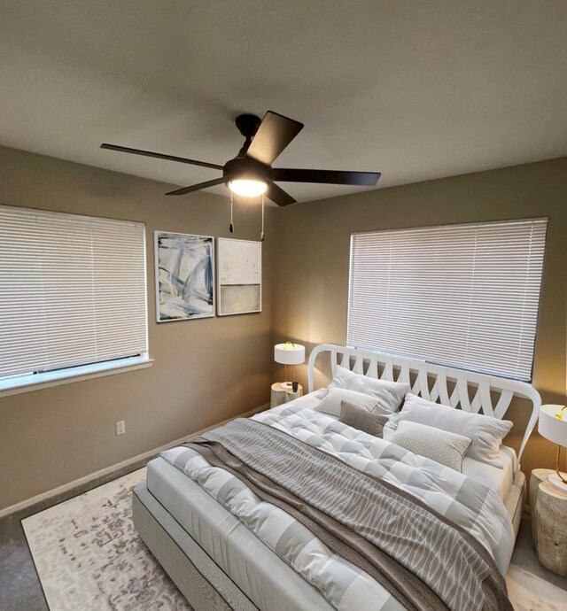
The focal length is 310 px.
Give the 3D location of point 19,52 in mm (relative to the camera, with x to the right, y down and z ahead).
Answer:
(-1031, -989, 1223)

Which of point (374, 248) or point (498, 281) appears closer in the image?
point (498, 281)

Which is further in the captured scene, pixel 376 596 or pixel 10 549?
pixel 10 549

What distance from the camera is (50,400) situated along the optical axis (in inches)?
96.4

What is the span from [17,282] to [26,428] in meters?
1.09

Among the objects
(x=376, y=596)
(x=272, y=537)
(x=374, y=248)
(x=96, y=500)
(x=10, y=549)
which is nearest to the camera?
(x=376, y=596)

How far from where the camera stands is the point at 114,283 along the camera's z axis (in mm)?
2748

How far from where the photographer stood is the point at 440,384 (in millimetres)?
2707

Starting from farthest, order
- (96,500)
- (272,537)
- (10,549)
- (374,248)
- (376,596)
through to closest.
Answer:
(374,248) > (96,500) > (10,549) > (272,537) > (376,596)

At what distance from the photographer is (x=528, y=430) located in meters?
2.27

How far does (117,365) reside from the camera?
2.79 meters

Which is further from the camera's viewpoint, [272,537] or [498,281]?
[498,281]

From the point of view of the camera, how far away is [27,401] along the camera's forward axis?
234 centimetres

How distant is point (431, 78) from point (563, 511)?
2.49m

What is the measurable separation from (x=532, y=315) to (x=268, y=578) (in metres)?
2.45

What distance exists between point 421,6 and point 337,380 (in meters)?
2.69

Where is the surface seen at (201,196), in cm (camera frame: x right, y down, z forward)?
(-85, -114, 325)

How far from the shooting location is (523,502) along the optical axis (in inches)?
90.9

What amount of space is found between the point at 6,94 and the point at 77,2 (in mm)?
857

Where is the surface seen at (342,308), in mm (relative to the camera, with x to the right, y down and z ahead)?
(651, 34, 3453)

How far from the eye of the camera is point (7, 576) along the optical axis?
1842mm

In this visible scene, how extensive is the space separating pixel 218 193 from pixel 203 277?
0.91m

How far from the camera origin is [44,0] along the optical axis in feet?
3.22
